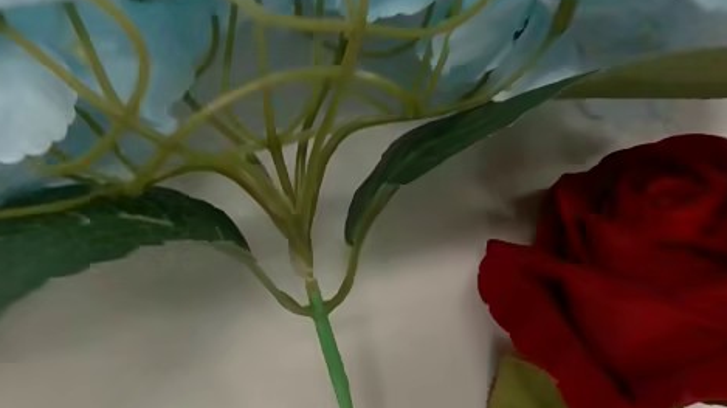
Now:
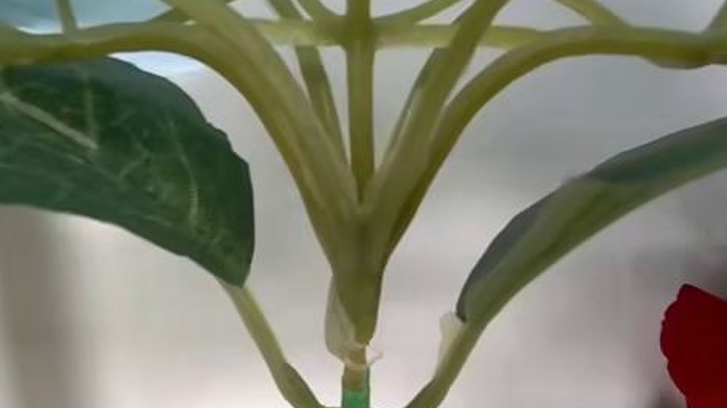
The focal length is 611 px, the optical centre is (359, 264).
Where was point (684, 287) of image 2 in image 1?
[490, 242]
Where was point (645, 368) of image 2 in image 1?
[480, 320]
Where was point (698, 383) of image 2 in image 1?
[515, 318]
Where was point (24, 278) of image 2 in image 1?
out of view
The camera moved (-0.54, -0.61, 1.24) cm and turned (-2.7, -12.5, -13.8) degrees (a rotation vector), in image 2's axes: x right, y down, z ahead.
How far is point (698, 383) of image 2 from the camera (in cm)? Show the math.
Match in image 1: (515, 318)
Lens distortion: small
Corrected for the turn = (515, 318) rotated by (2.7, 12.5, 13.8) degrees = (649, 348)
Shift in x = 649 - 698 = -49 px
Pixels from centre = 649 - 359 = 290 px
Depth = (focal length * move right - pixels from centre * move ahead) / shift = (611 * (-0.54) - 290 * 1.24) / (-49) = (-329.94 - 359.6) / (-49) = -689.54 / (-49) = 14.1 cm
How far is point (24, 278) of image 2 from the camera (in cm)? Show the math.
Match in image 1: out of view, so can't triangulate
Depth: about 16.1 cm
